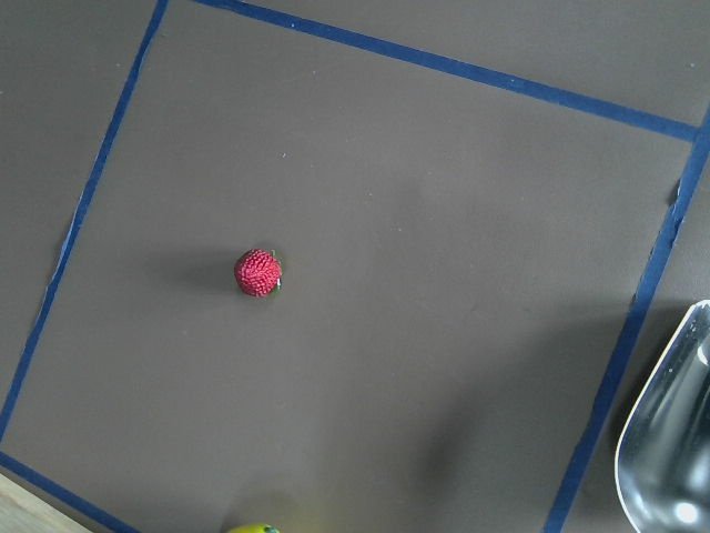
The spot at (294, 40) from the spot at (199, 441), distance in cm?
about 30.1 centimetres

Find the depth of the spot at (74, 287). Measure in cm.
about 40.3 centimetres

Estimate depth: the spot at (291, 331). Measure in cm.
about 36.2 centimetres

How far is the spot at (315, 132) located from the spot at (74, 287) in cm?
about 22.5 centimetres

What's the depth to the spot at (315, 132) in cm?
about 36.9 centimetres

